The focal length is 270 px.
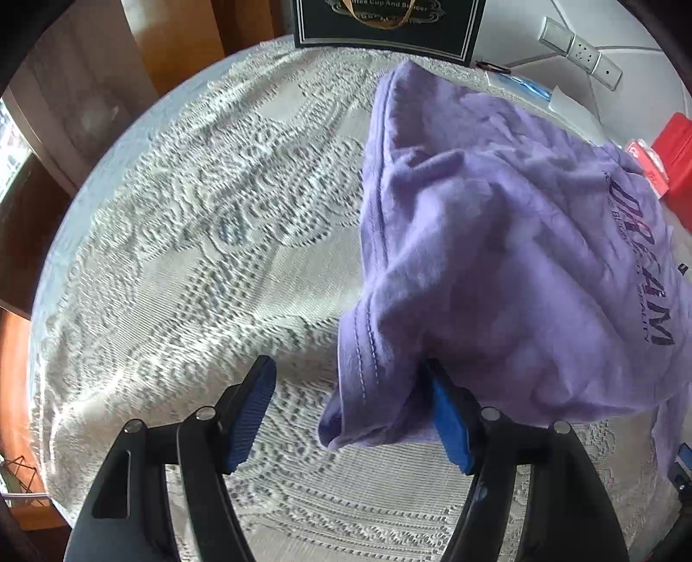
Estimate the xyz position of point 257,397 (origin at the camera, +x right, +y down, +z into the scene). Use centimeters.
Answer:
(-3.4, 4.0, 9.2)

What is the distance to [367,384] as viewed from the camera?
0.099 metres

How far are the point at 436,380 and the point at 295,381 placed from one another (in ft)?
0.220

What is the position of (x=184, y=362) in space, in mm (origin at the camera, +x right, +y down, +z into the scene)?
(-83, 36, 116)

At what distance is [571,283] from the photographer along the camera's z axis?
112 mm

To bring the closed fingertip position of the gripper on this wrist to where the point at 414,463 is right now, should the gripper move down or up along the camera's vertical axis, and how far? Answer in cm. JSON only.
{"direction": "down", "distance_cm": 4.9}

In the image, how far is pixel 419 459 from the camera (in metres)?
0.109

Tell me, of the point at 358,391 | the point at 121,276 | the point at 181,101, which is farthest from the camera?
the point at 181,101

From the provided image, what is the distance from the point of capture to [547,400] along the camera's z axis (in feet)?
0.358

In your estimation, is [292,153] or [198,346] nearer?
[198,346]

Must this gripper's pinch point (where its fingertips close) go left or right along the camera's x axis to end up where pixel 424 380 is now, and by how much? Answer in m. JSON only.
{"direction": "right", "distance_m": 0.035}

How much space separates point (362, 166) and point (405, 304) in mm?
116

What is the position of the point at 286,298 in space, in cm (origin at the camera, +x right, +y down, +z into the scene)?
(-3.2, 0.3, 13.9)

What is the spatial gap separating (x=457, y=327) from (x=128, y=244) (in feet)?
0.773

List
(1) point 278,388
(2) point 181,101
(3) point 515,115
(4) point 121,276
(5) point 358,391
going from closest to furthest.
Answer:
(5) point 358,391
(1) point 278,388
(4) point 121,276
(3) point 515,115
(2) point 181,101

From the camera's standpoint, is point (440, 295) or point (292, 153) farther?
point (292, 153)

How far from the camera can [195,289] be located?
0.142 meters

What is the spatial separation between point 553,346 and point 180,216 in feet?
0.845

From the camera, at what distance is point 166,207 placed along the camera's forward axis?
0.167 m

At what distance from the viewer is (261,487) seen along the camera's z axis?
10.3 cm

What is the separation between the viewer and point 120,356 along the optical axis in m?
0.126

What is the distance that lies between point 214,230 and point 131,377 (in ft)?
0.356

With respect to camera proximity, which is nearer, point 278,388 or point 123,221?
point 278,388

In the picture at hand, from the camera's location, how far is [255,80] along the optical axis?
23.7 cm

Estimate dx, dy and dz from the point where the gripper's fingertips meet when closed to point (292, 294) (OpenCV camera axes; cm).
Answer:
(-2.8, -3.4, 1.0)

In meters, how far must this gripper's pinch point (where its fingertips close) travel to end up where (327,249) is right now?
0.063

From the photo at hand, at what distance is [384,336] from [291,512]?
0.103 meters
